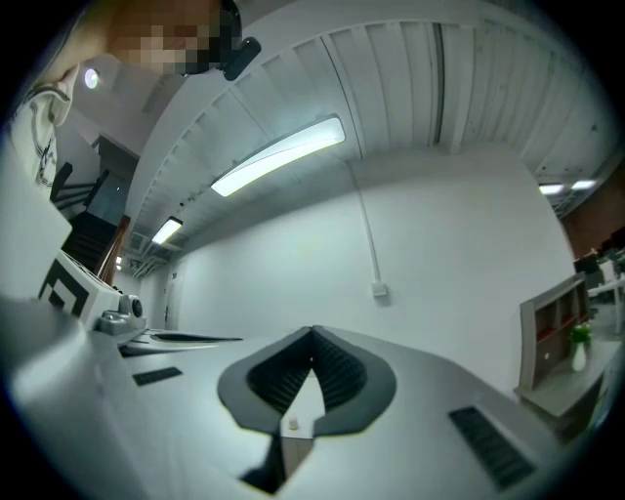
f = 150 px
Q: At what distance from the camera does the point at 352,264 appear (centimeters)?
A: Roughly 101.1 cm from the viewpoint.
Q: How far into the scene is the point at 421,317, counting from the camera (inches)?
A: Somewhere near 28.4 in.
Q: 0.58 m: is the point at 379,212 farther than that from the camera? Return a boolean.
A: true
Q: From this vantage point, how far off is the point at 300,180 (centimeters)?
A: That's 152.2 cm.
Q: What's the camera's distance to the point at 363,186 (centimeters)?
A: Looks like 116.7 cm.
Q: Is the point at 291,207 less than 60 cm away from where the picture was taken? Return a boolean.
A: false
